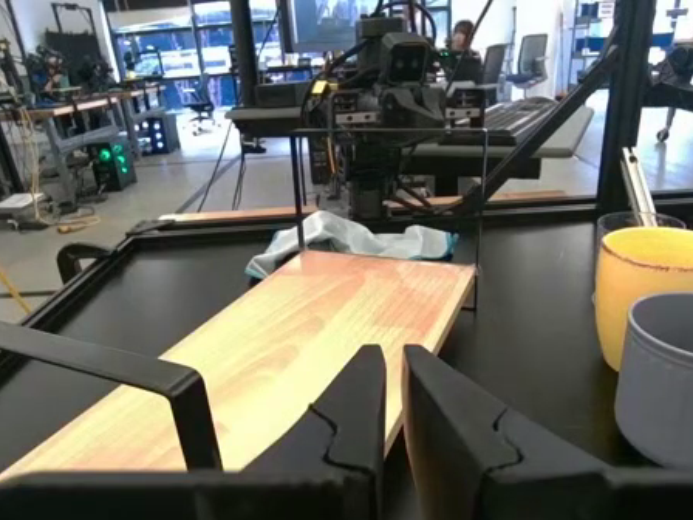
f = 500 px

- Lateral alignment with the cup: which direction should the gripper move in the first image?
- right
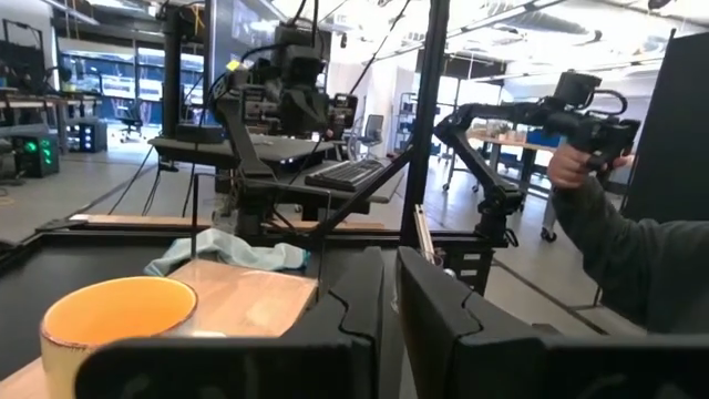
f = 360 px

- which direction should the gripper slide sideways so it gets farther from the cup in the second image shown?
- right
